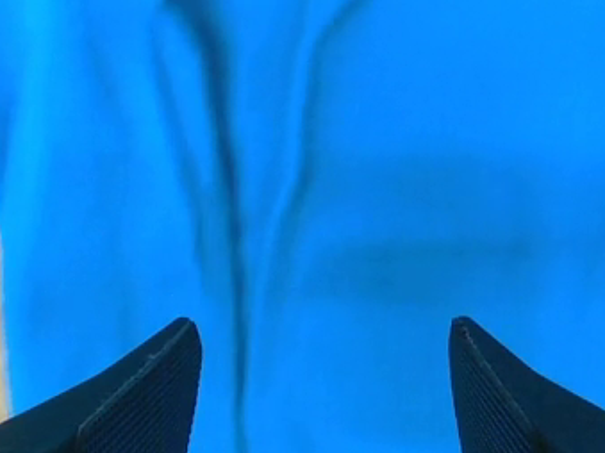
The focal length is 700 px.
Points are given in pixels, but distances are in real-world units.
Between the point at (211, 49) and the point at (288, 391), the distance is 105 millimeters.
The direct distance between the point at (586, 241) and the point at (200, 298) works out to 114 millimeters.
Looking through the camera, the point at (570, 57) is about 173 millimeters away.
